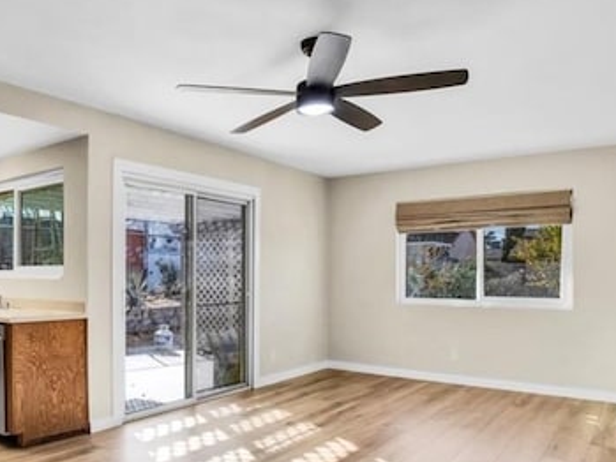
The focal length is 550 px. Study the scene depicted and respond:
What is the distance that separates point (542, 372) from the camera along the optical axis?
223 inches

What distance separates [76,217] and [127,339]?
3.50ft

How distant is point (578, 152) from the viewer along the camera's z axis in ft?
18.7

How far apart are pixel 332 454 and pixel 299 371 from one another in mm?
2685

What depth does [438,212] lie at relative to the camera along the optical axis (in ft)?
20.3

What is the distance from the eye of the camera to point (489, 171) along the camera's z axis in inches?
238

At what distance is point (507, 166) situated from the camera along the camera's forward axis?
5.98m

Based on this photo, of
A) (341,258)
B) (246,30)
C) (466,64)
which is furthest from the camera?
(341,258)

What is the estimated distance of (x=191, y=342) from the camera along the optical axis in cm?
480

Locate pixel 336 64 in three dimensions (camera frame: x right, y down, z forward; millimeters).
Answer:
(116, -800, 2803)

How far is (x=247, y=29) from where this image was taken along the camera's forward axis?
2800 mm

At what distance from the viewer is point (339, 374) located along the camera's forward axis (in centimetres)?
634

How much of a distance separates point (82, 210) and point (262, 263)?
222 centimetres

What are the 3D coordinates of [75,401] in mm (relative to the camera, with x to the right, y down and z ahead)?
(-1684, 1232, 3663)

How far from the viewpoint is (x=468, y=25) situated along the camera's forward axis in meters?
2.96

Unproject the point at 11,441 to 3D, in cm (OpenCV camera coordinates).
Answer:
(-204, 145, 340)

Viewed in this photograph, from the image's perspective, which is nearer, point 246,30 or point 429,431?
point 246,30

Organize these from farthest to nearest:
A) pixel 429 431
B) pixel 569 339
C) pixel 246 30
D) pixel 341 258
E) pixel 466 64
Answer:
pixel 341 258
pixel 569 339
pixel 429 431
pixel 466 64
pixel 246 30

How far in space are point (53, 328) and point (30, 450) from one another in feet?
2.72

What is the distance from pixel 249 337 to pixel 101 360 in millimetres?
1905

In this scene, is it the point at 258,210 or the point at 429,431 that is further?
the point at 258,210

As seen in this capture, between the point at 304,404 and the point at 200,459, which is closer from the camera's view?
the point at 200,459

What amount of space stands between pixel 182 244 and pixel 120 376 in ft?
4.41
